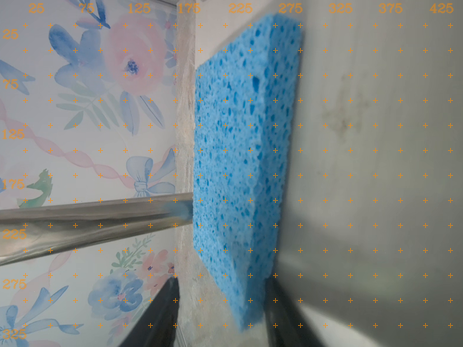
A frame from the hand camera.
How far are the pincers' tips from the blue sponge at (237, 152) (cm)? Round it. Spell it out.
Six centimetres.
